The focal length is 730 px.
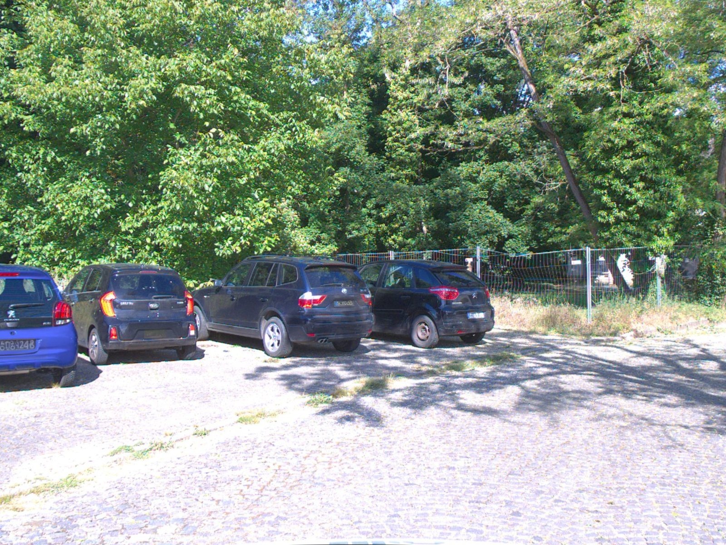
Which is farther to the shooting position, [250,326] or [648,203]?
[648,203]

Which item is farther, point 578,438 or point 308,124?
point 308,124

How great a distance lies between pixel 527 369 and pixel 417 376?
6.17ft

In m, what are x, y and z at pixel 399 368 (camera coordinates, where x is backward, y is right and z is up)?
(-11.64, 0.58, -1.45)

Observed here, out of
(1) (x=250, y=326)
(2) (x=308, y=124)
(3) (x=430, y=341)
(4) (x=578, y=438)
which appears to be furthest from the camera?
(2) (x=308, y=124)

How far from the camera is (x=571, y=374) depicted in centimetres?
1096

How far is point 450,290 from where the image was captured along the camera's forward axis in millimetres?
14220

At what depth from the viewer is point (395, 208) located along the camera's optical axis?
1366 inches

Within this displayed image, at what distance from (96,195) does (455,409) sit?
1330cm

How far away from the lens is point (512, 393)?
9283mm

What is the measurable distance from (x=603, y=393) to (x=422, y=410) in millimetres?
2640

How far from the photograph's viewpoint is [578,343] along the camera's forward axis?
1593 centimetres

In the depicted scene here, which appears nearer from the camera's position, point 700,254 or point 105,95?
point 105,95

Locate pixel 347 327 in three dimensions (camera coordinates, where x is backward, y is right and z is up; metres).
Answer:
(-12.37, -0.26, -0.89)

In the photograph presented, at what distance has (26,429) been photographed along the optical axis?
276 inches

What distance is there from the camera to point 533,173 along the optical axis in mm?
38175

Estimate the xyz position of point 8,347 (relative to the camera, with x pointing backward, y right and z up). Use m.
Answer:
(-8.47, -4.13, -0.83)

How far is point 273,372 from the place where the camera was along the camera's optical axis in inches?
433

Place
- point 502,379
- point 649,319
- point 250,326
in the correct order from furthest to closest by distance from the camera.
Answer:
1. point 649,319
2. point 250,326
3. point 502,379

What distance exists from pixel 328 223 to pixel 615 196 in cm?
2237

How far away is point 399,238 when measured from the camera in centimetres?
3993

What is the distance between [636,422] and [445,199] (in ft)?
107

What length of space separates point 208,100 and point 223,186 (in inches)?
92.6
